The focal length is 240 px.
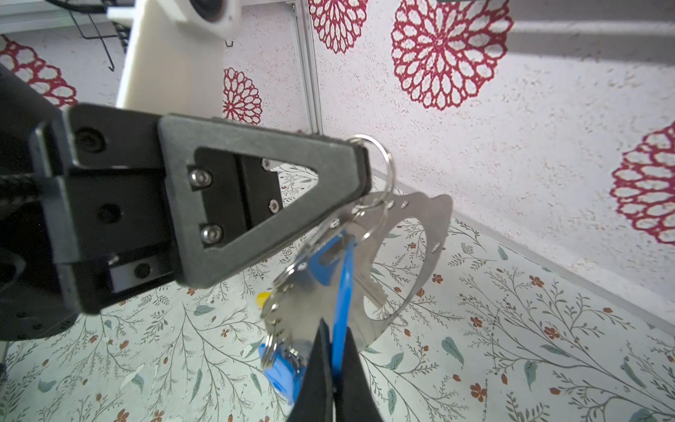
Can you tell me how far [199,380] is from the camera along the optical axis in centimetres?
30.7

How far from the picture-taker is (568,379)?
10.81 inches

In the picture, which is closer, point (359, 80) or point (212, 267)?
point (212, 267)

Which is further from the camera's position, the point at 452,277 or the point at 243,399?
the point at 452,277

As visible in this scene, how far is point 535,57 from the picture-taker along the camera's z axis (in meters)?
0.32

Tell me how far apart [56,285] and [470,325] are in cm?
39.7

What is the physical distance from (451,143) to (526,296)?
0.28 metres

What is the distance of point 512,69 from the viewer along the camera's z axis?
0.35 metres

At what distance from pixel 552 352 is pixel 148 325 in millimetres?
570

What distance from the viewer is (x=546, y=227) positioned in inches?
15.82

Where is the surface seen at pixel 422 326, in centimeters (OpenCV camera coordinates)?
(12.2, 16.0, 33.1)

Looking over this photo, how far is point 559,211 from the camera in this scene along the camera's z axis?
378 mm

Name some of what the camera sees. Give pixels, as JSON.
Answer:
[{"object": "keys", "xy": [365, 288]}, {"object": "keyring", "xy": [392, 173]}, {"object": "yellow tag", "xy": [263, 297]}]

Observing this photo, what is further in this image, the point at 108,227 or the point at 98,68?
the point at 98,68

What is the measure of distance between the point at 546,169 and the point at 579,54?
14.7cm

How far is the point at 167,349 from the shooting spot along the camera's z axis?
0.34 m

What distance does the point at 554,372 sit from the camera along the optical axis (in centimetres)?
28.1

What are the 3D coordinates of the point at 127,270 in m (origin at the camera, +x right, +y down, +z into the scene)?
(-0.080, 0.023, 0.090)
